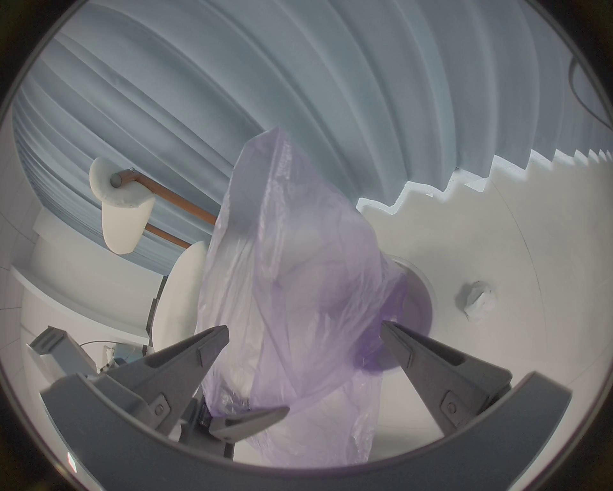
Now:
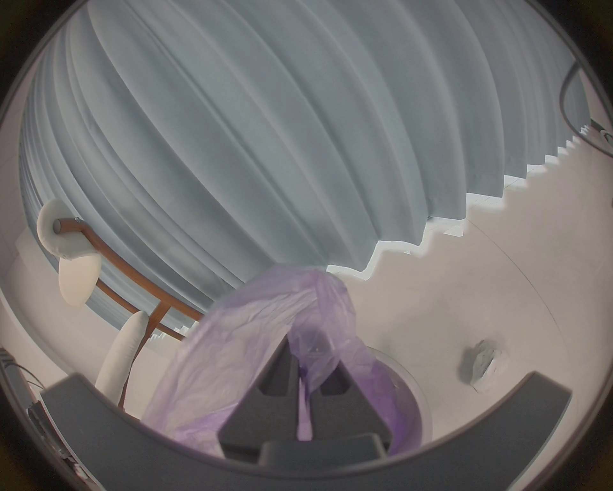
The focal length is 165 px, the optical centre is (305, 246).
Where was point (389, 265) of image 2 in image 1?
[414, 203]
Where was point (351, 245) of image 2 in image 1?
[385, 182]
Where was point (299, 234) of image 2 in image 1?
[339, 168]
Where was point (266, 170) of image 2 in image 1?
[315, 109]
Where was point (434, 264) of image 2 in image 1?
[452, 210]
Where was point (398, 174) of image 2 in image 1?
[436, 127]
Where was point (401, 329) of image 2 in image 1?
[417, 258]
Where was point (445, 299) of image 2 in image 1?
[456, 241]
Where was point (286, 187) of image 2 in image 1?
[334, 125]
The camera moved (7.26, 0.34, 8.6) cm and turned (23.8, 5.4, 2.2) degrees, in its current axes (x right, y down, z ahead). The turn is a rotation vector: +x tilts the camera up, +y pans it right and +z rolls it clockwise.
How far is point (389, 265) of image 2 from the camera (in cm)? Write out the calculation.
Match in image 1: (414, 203)
Lens distortion: too large to triangulate
Depth by eye: about 50.0 cm
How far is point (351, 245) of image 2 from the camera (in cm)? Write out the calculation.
Match in image 1: (385, 182)
Lens distortion: too large to triangulate
Depth by eye: about 44.7 cm
